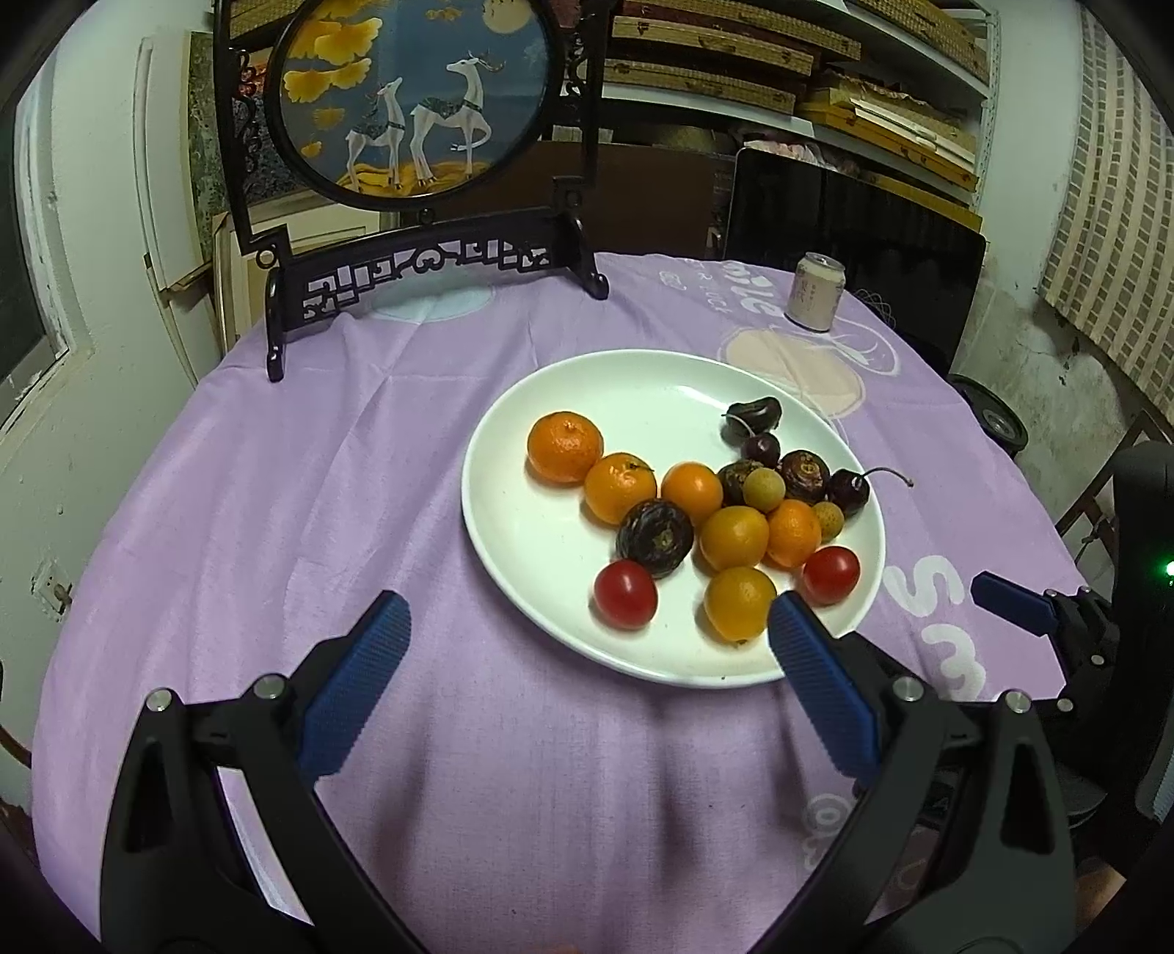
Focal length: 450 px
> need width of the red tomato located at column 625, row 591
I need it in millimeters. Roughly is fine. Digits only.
29
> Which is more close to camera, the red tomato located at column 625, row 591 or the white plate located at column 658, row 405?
red tomato
